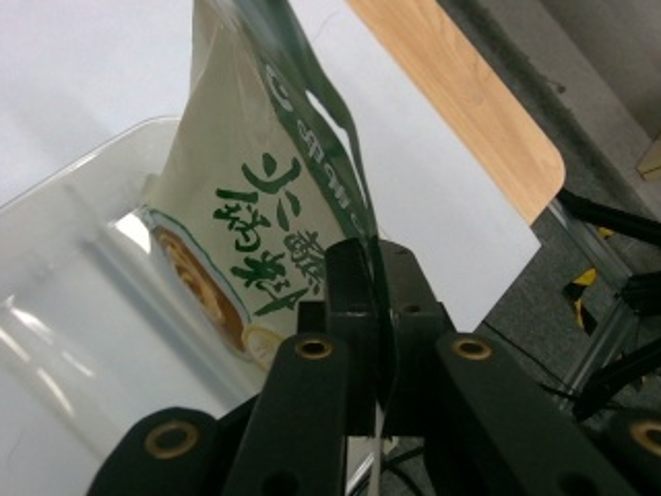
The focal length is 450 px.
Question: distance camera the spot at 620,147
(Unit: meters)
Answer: 1.272 meters.

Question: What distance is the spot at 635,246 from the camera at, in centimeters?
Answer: It's about 122.6 centimeters away.

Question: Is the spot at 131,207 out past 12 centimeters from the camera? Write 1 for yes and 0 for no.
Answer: 1

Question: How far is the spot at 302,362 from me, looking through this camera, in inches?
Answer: Roughly 2.6 inches from the viewpoint.

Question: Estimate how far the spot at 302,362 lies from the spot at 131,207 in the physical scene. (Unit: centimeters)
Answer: Roughly 18.3 centimeters.

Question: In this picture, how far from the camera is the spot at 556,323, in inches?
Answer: 43.7 inches.

